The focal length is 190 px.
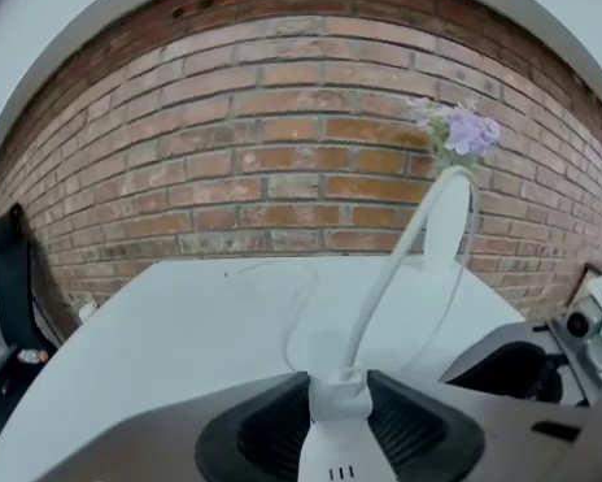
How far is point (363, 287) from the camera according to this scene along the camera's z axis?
0.326m

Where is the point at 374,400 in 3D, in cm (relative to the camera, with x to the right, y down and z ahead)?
(3.8, 8.8, 8.1)

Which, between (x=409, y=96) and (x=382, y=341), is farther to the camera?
(x=409, y=96)

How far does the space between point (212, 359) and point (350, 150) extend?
0.427 metres

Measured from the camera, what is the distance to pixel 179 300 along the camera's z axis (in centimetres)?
33.0

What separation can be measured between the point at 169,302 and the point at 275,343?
0.782ft

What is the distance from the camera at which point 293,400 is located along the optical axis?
80mm

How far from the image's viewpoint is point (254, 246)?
1.556 feet

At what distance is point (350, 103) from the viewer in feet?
1.169

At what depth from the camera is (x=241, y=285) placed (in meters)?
0.366

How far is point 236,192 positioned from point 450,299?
475mm

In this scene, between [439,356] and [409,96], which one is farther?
[409,96]

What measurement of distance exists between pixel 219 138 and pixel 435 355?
540mm

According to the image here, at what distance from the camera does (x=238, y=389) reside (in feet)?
0.256

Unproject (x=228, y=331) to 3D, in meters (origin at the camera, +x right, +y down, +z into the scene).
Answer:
(-0.103, 0.121, 0.250)

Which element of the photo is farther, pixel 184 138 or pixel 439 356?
pixel 184 138

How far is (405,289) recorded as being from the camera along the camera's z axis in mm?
311

